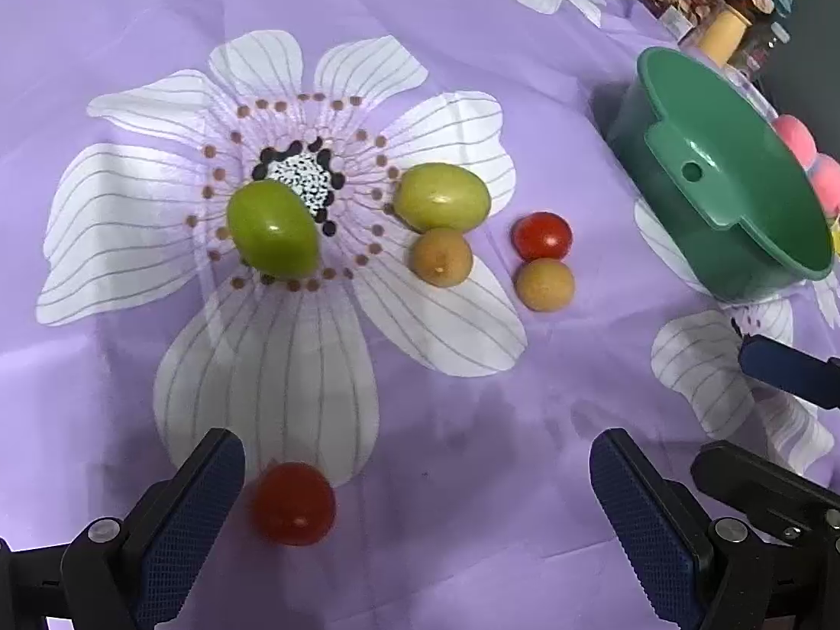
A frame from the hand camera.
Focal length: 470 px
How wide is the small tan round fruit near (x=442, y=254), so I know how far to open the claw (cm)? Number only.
2.8

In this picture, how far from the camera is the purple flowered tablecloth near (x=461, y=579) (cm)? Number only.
14.9

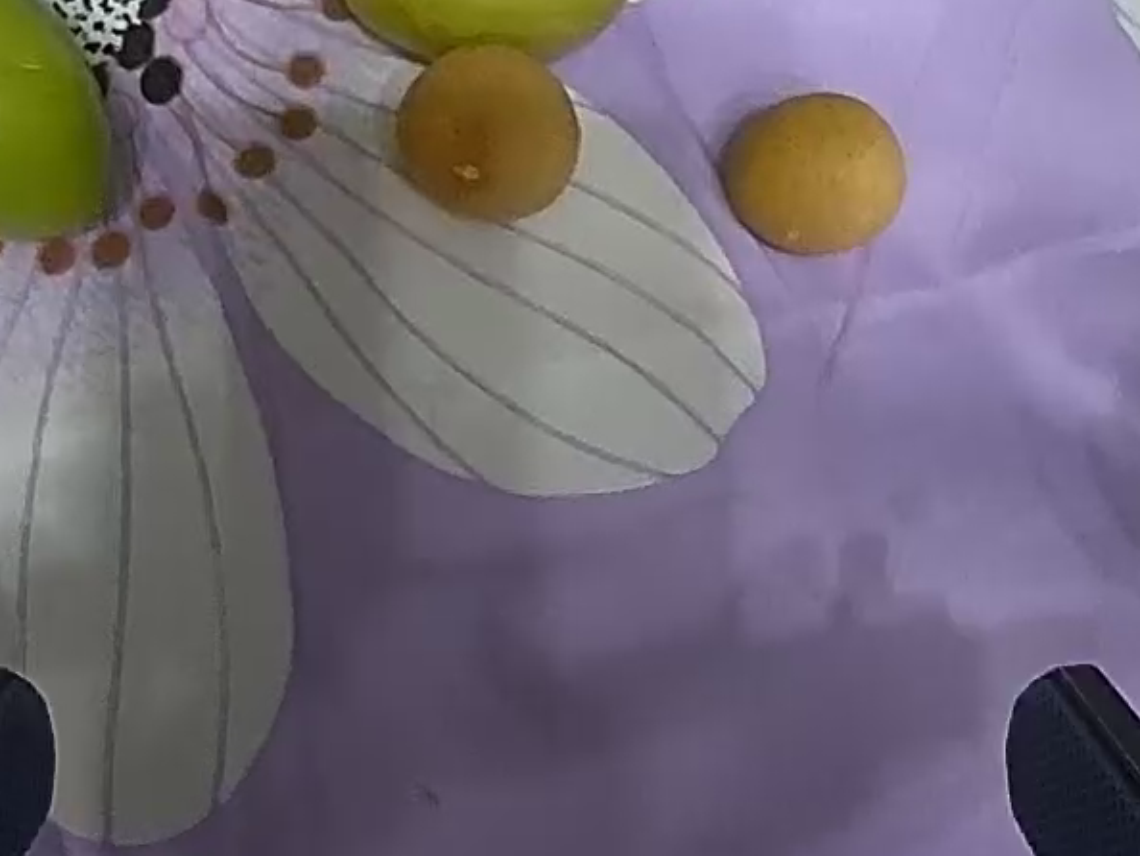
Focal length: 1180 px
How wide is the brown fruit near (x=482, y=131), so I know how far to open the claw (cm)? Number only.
2.7

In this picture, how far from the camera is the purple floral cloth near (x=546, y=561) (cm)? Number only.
16.0

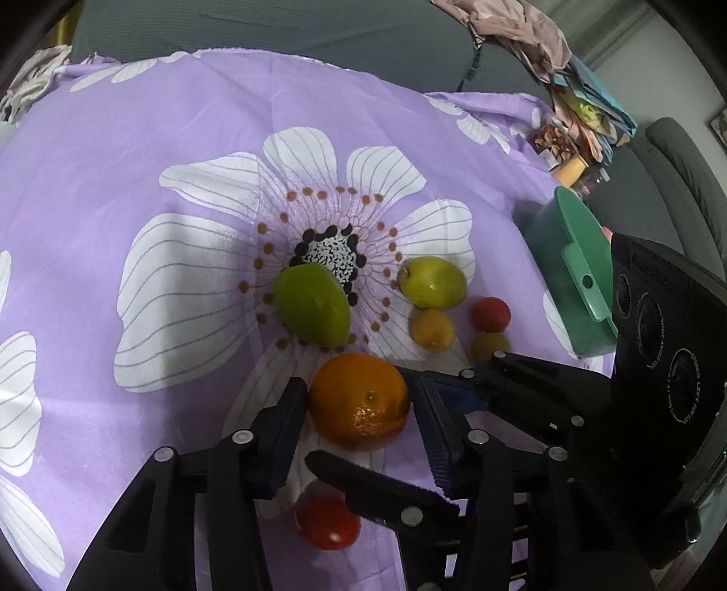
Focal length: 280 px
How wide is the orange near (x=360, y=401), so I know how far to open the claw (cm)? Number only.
4.1

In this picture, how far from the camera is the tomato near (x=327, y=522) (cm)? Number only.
9.3

